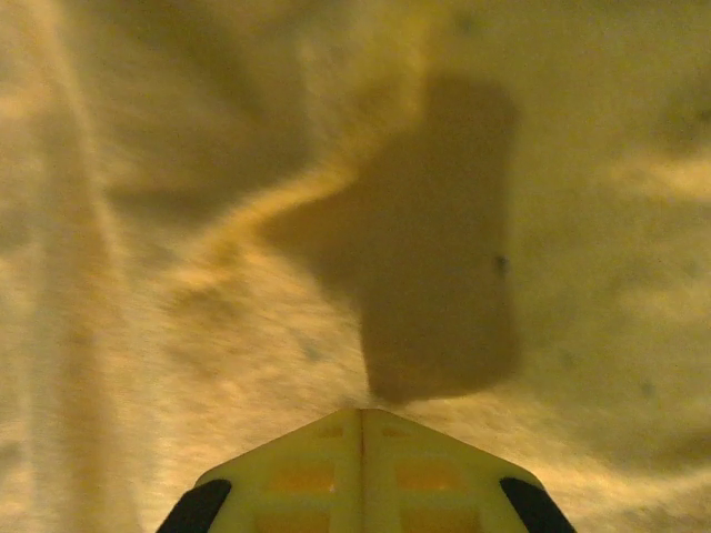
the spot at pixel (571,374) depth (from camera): 0.09 meters
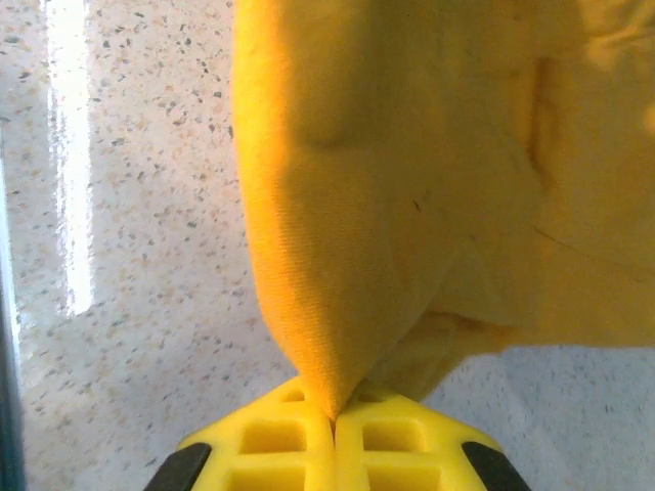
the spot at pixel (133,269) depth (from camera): 0.19 meters
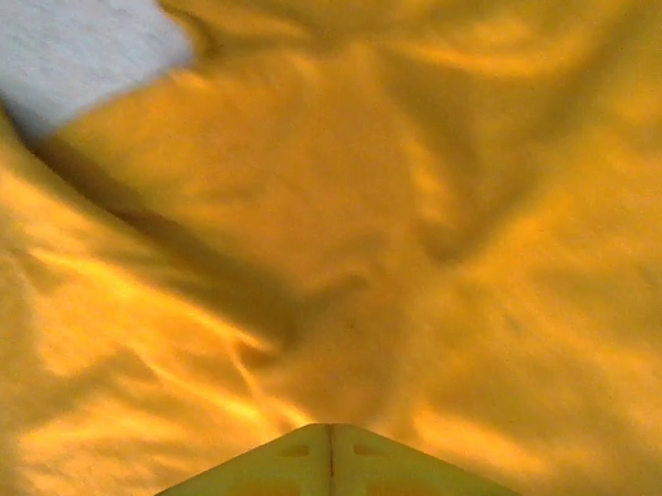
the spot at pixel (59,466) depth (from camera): 0.28 meters
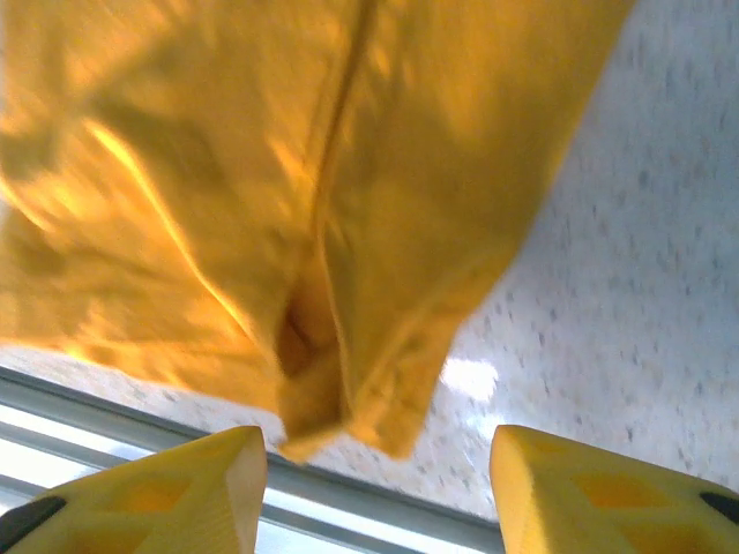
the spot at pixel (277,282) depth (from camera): 0.16 meters
